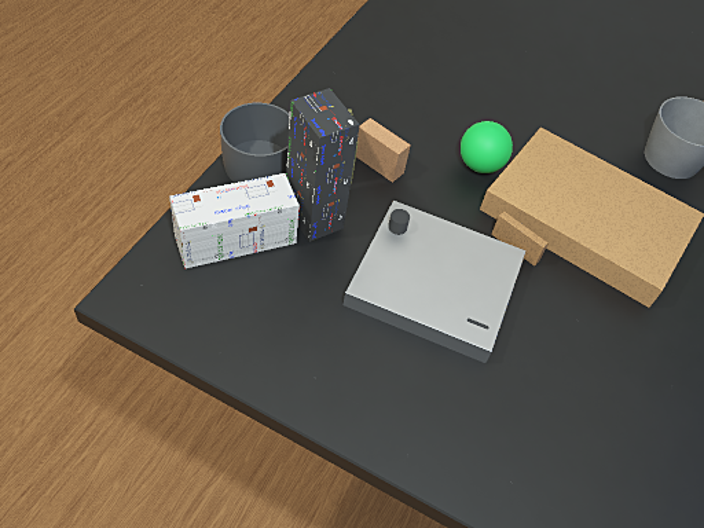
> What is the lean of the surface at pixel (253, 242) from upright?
0 deg
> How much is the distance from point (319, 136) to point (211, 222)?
152 millimetres
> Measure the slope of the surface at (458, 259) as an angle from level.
0 deg
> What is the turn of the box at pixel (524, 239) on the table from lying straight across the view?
43 deg
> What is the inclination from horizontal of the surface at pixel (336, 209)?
90 deg
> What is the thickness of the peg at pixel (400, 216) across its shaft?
23 millimetres
